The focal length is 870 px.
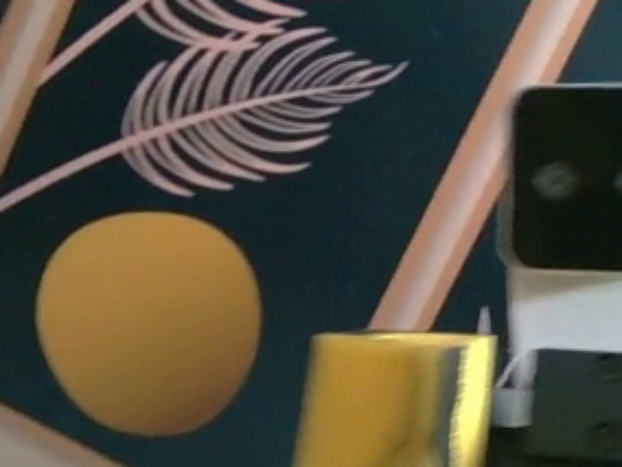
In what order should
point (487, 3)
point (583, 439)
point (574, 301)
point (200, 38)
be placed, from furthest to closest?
point (200, 38) → point (487, 3) → point (574, 301) → point (583, 439)

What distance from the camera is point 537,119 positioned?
19.3 centimetres

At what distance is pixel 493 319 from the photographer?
2.110 ft

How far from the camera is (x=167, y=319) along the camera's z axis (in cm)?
69.2

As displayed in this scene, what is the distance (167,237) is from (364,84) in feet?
0.627

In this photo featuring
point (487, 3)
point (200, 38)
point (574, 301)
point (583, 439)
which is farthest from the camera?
point (200, 38)

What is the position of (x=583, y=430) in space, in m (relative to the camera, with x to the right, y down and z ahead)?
(0.056, 0.041, 0.171)

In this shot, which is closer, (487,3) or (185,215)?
(487,3)

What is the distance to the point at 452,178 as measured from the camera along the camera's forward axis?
64.4 cm

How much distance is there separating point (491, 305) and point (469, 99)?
15.4 cm

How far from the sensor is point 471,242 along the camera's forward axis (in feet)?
2.111

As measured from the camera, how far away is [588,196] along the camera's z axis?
7.44 inches

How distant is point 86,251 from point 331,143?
0.209 meters

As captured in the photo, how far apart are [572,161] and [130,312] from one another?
55.0cm

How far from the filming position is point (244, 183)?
0.675 m

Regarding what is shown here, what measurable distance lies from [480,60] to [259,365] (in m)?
0.285

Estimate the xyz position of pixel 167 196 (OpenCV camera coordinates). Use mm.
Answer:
(-107, -27, 687)

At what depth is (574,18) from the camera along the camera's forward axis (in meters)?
0.621

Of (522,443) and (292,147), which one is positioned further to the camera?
(292,147)

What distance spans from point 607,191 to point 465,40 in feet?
1.544

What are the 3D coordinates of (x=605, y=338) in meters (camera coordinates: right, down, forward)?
(0.066, 0.024, 0.188)

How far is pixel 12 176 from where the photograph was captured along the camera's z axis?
0.710 m

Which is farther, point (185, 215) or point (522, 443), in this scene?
point (185, 215)
